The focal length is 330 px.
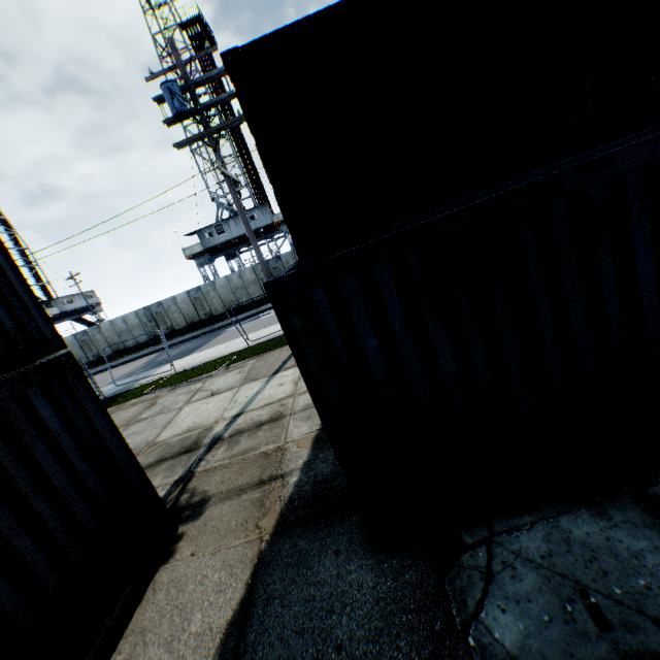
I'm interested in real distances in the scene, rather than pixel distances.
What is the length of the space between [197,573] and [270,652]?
5.12ft

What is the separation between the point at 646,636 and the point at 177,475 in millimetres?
6667

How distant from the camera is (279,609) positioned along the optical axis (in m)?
3.27

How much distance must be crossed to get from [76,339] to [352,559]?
34.2m

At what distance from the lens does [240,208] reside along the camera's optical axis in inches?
416

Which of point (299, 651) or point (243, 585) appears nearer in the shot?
point (299, 651)

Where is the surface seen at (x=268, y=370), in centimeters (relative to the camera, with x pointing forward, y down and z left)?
(1064, 131, 198)

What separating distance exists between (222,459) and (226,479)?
0.74m

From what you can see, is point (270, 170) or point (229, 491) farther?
point (229, 491)

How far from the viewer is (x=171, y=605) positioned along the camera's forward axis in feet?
12.3

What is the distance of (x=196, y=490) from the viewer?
18.9ft

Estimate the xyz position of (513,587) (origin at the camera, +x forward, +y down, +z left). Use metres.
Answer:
(2.75, 2.14, -1.53)

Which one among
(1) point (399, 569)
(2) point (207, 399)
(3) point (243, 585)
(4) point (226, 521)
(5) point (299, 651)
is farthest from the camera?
(2) point (207, 399)

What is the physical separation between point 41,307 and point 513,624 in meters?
7.55

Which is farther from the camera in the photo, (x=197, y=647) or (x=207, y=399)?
(x=207, y=399)

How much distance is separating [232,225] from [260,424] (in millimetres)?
26540

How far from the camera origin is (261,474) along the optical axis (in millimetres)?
5492

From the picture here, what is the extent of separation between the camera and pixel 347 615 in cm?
301

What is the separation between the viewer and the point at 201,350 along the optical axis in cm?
1980

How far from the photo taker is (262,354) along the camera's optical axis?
1289cm

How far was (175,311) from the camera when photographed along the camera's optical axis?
93.5 feet

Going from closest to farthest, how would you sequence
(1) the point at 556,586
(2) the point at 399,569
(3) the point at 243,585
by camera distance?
(1) the point at 556,586 < (2) the point at 399,569 < (3) the point at 243,585

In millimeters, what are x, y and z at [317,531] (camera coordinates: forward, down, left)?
(4000, 2444, 156)
